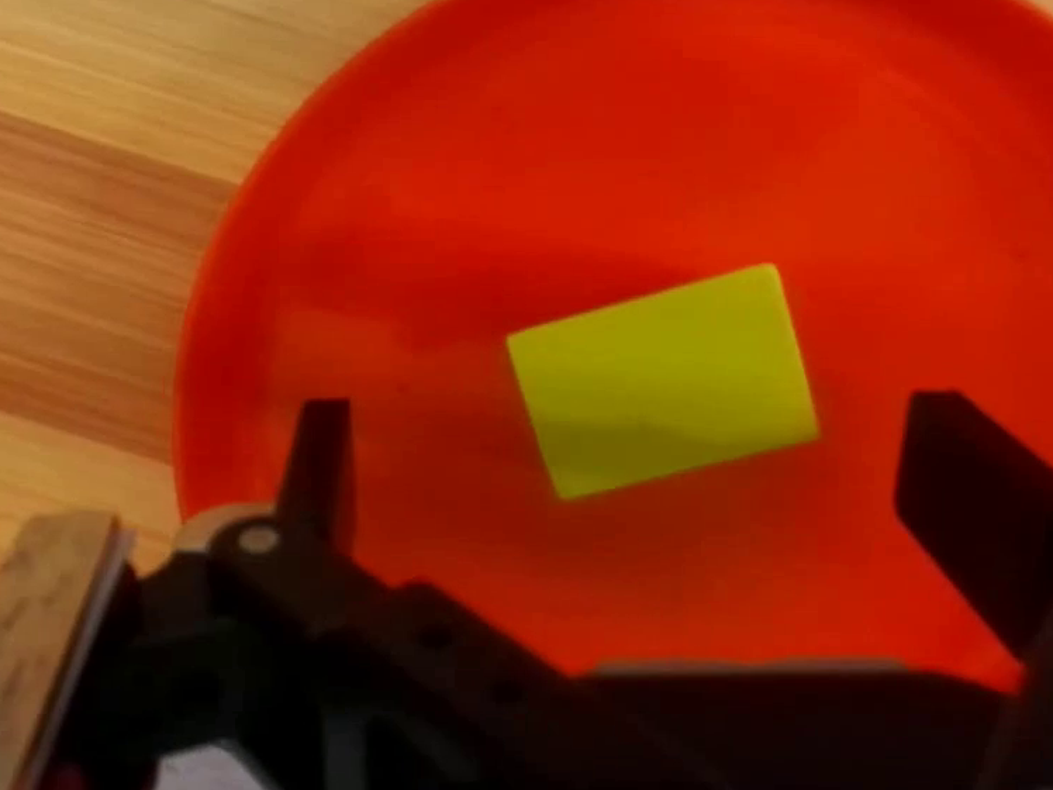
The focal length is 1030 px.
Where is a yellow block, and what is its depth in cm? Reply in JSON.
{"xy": [663, 382], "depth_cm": 18.6}
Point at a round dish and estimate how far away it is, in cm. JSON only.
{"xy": [753, 137], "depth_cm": 18.7}
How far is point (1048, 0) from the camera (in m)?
0.179
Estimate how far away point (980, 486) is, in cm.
14.0
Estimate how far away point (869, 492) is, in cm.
20.4
